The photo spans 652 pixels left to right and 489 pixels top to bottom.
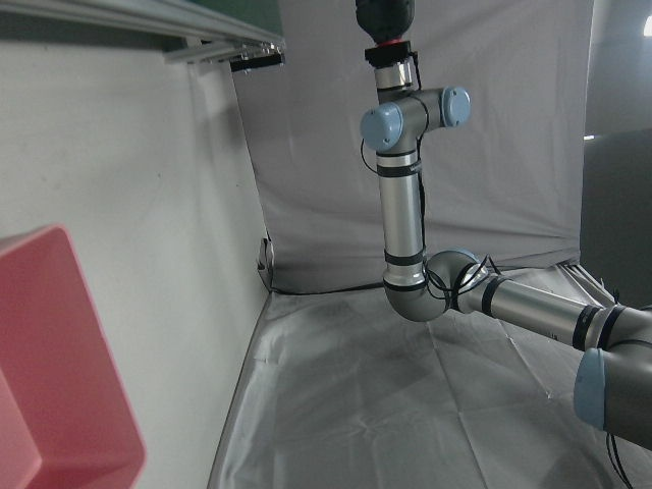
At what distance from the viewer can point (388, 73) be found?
0.940 m

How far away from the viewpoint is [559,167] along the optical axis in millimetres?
1330

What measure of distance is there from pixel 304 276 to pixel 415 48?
0.725 m

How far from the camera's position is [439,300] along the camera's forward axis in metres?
0.984

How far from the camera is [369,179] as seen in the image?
1364mm

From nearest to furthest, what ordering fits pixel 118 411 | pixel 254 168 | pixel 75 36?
1. pixel 118 411
2. pixel 75 36
3. pixel 254 168

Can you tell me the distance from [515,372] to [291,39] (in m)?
0.992

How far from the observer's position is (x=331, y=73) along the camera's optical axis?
1.266 meters

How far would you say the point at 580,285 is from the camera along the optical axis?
4.344 feet

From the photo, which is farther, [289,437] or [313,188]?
[313,188]

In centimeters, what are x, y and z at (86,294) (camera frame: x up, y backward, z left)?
(-4.2, -39.1, 20.2)

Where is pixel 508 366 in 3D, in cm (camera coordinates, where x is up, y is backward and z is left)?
(-27.2, -104.5, -40.3)

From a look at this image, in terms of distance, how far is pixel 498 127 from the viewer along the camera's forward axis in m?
1.295

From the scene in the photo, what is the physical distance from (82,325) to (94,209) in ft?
0.763

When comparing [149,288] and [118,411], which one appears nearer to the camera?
[118,411]

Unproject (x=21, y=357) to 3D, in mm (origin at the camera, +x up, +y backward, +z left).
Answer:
(-100, -413, 270)

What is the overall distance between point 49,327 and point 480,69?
3.907ft

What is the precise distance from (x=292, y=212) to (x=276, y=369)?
0.499 meters

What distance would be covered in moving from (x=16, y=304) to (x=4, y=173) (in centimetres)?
13.9

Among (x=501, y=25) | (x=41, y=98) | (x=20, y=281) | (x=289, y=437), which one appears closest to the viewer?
(x=20, y=281)

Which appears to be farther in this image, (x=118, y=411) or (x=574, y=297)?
(x=574, y=297)

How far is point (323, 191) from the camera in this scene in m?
1.385

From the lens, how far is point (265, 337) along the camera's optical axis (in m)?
1.196
